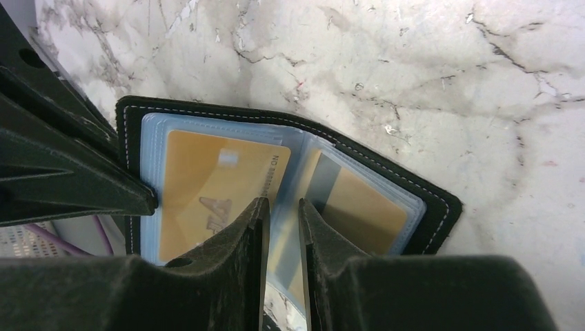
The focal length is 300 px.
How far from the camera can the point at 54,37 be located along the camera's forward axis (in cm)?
43.4

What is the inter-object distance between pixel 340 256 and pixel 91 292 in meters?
0.057

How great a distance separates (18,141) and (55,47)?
17.52 inches

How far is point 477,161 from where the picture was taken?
0.104m

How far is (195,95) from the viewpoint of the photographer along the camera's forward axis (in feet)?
0.702

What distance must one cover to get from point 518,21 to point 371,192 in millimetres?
75

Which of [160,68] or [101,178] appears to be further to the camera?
[160,68]

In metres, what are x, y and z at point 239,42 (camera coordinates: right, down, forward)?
(-0.032, -0.073, 0.173)

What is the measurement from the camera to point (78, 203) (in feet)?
0.444

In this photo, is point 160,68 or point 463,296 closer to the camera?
point 463,296

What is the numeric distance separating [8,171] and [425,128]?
0.170 metres

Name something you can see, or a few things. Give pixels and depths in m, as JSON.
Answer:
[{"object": "gold card", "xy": [206, 182], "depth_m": 0.140}, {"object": "card holder", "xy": [431, 201], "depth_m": 0.114}]

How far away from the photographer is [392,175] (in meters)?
0.123

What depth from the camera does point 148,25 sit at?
0.242m

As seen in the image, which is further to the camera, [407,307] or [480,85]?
[480,85]

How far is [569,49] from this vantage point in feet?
0.276

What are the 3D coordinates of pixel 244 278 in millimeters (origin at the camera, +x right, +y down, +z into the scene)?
(-14, 31, 82)

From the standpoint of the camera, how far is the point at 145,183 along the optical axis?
0.138 metres
